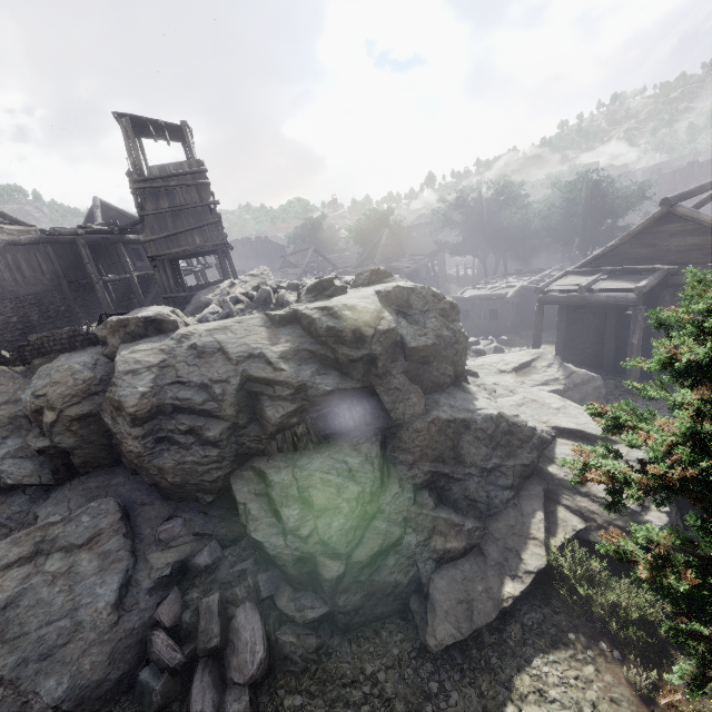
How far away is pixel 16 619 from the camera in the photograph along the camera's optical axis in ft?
22.5

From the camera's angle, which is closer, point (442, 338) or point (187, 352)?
point (187, 352)

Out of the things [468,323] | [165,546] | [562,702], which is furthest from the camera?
[468,323]

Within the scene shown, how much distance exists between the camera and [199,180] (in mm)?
17062

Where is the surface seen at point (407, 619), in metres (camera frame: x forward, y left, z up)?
(7.79, -1.13, -5.76)

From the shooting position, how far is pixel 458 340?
12.1 meters

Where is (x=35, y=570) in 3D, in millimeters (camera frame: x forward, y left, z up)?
(7406, 6677, -4455)

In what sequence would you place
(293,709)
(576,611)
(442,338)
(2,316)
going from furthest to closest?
1. (2,316)
2. (442,338)
3. (576,611)
4. (293,709)

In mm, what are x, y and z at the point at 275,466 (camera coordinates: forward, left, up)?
(8852, 2005, -2752)

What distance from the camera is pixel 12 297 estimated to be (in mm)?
17234

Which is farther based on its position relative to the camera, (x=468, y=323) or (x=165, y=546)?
(x=468, y=323)

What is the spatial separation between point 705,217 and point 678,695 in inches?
636

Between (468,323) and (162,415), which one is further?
(468,323)

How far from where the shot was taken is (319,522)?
300 inches

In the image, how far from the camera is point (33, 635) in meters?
6.86

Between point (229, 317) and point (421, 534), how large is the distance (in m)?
8.60

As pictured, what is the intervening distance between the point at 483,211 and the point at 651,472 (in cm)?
3896

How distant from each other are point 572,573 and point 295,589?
5.94m

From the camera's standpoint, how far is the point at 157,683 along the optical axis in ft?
22.2

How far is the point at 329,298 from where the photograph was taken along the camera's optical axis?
11.2 m

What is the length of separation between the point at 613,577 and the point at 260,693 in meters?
7.50

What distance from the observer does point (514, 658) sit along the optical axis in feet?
22.4

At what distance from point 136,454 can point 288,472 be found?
12.6 ft
